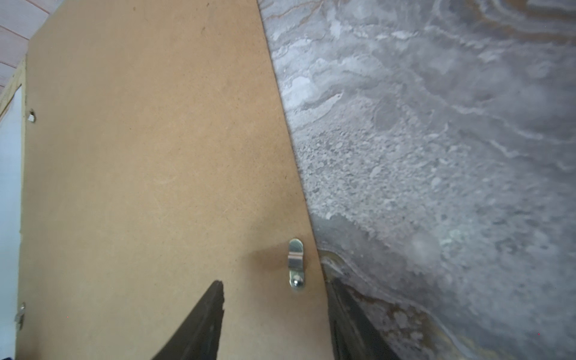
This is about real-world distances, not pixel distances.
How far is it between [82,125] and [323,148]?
232 mm

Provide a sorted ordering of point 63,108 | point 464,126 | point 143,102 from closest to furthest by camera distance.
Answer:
point 464,126, point 143,102, point 63,108

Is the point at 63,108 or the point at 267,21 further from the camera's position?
the point at 63,108

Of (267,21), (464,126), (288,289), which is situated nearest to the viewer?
(464,126)

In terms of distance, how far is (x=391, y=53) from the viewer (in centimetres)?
9.2

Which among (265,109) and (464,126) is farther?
(265,109)

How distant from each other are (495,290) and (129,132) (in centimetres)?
22.6

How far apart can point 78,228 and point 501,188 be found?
0.277 meters

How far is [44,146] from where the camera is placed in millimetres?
228

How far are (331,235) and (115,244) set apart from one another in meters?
0.159

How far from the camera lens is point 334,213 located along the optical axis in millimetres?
98

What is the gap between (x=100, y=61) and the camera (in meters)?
0.195

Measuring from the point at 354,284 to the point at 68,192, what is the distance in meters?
0.254

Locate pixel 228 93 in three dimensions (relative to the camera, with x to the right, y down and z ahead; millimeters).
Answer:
(-29, -49, 128)

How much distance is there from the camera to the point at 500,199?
0.241 ft

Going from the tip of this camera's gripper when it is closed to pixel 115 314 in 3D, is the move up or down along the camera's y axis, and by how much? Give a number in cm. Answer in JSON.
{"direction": "down", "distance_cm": 4.2}

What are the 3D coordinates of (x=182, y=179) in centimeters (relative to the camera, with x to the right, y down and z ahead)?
(-6.0, 0.2, 13.3)

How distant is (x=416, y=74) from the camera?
0.287ft

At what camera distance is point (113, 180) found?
162 millimetres

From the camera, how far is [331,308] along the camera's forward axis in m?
0.087

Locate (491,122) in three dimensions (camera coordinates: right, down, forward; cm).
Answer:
(8.3, -1.9, 7.6)

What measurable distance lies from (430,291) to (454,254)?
0.055 ft

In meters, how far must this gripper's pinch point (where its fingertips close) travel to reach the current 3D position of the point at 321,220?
0.039

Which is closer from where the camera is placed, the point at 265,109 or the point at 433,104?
the point at 433,104

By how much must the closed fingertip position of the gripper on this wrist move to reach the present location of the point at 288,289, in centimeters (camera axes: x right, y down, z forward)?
(0.9, 0.4, 0.9)

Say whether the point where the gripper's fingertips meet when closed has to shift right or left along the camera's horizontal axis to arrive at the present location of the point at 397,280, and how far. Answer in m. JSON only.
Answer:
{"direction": "right", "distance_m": 0.053}

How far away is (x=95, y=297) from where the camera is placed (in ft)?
0.508
